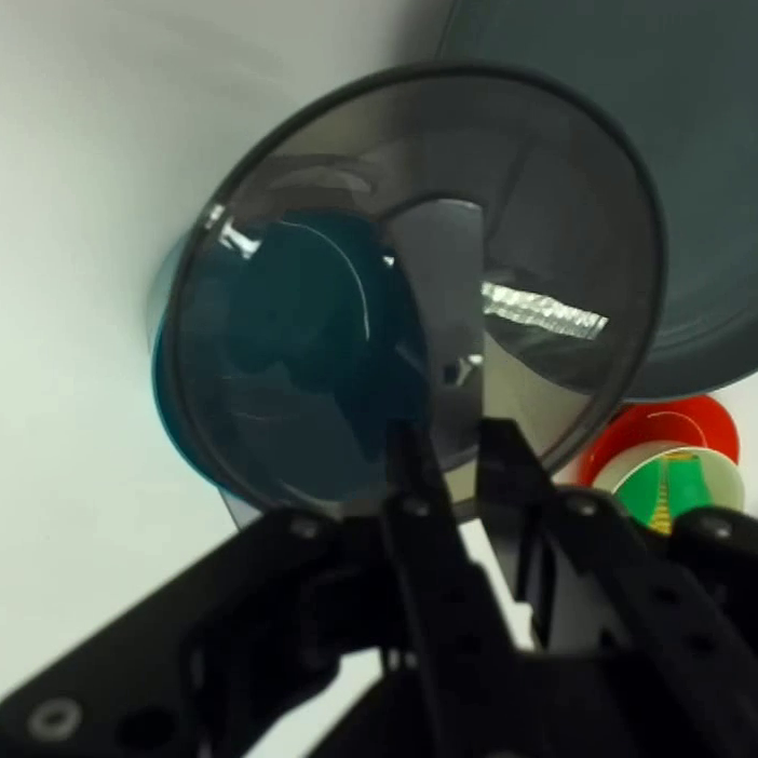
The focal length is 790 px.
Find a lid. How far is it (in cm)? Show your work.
Location: (346, 289)
Opposite edges: (364, 80), (443, 466)
Apparent size = √((443 − 364)² + (466 − 80)²) = 394 px
Physical size ≈ 8.5 cm
Depth = focal length × physical size / apparent size = 790 × 8.5 / 394 = 17.0 cm
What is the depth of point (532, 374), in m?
0.194
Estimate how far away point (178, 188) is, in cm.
34.0
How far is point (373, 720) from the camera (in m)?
0.087
